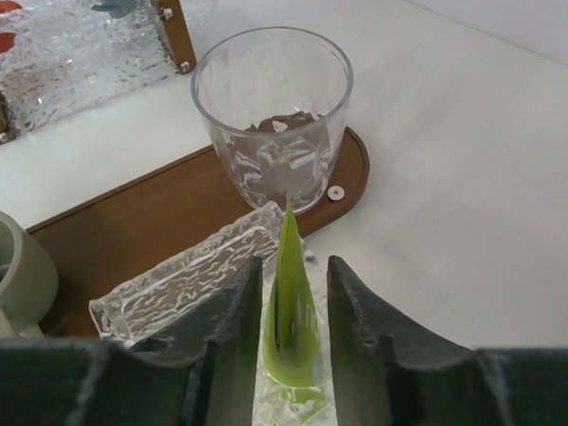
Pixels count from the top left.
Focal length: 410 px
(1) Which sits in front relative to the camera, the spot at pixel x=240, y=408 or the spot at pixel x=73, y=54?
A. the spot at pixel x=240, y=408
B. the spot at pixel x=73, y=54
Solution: A.
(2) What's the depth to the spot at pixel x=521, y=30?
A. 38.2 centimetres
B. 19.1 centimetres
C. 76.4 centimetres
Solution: A.
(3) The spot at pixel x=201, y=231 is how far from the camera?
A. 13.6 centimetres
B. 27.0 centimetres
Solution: B.
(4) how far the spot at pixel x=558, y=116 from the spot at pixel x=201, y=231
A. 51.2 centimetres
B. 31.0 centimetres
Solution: B.
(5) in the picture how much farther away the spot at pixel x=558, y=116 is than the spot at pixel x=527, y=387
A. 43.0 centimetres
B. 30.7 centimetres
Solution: B.
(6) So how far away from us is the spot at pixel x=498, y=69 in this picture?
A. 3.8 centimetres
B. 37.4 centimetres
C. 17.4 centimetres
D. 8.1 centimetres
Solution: B.
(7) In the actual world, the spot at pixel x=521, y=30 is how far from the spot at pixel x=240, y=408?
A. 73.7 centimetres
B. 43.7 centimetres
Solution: B.
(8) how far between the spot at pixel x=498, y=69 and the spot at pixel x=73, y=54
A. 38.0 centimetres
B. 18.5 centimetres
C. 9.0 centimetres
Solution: A.
